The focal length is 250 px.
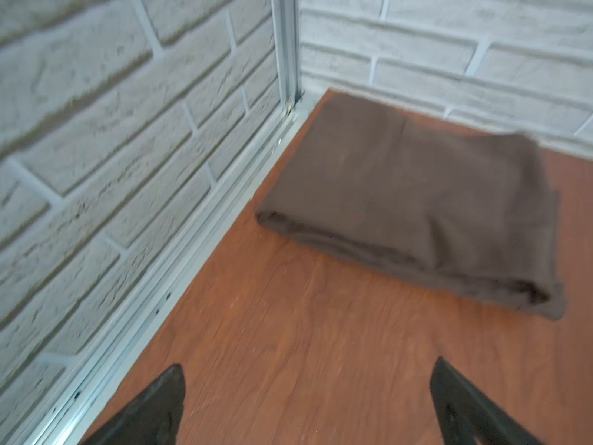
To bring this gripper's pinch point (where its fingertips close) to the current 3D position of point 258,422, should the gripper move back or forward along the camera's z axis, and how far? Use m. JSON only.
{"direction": "forward", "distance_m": 0.129}

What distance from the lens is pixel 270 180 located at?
377 mm

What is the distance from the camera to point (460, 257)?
9.80 inches

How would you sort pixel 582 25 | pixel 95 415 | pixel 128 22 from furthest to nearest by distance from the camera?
pixel 582 25, pixel 95 415, pixel 128 22

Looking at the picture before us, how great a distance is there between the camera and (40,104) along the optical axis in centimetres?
19.5

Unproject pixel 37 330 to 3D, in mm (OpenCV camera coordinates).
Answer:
(-241, 95, 244)

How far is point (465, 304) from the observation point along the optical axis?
0.26 metres

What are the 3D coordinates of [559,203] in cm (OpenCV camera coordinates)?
(36.7, -2.5, 32.7)

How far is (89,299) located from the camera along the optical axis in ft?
0.92

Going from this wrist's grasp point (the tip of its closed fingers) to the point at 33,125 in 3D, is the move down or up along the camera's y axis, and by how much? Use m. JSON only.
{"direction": "up", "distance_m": 0.120}

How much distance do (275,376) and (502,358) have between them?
226mm

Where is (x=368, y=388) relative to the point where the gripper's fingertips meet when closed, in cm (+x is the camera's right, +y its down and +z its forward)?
(6.5, 9.3, 13.6)

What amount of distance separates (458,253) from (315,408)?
0.663 ft

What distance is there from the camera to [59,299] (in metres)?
0.25

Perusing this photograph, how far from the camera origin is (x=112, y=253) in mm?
289

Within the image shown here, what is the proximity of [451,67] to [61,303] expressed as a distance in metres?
0.58

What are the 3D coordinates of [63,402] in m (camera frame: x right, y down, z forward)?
(-0.253, 0.184, 0.280)

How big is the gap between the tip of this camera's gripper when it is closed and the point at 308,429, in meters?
0.17

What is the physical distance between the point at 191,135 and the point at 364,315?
0.981 feet

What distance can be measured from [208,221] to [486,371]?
1.233 ft

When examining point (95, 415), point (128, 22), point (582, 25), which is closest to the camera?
point (128, 22)

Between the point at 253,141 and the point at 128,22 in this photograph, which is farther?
the point at 253,141

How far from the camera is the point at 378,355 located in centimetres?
24.3

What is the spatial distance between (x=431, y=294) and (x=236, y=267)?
0.23 meters

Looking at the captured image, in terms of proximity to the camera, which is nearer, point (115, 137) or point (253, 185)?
point (115, 137)

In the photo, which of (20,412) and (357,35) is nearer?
(20,412)

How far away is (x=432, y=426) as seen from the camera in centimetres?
20.9
